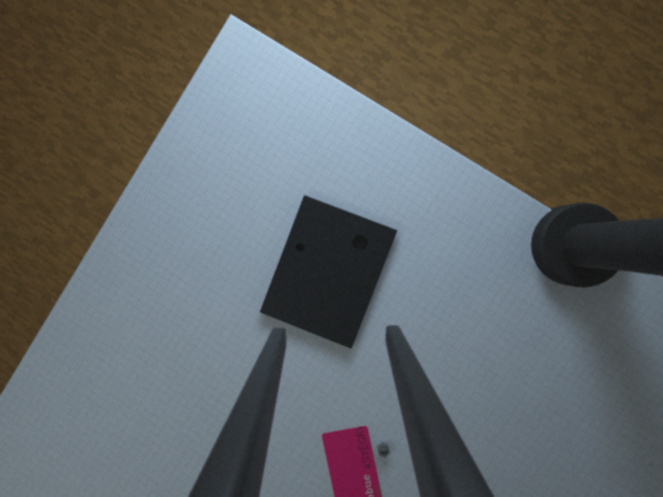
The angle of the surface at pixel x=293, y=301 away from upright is 90 deg.
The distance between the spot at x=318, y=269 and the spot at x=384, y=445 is 0.211 m.
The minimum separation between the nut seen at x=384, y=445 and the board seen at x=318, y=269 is 0.113 m.
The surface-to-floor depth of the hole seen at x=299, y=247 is 0.006 m.
